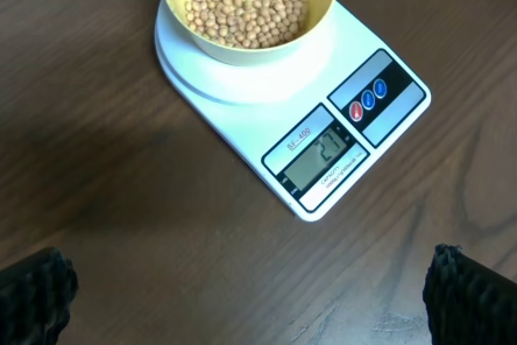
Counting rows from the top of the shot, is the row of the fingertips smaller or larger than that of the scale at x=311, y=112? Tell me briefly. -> The row number is larger for the fingertips.
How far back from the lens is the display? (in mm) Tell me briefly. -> 287 millimeters from the camera.
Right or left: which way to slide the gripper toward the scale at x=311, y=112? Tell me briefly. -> The scale? right.
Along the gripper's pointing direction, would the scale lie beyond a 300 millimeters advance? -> nope
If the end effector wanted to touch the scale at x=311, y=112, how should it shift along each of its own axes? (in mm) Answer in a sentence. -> Go 46 millimeters to the right, 37 millimeters down and 200 millimeters forward.
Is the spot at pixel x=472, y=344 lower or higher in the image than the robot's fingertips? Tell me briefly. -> The spot at pixel x=472, y=344 is lower in the image.
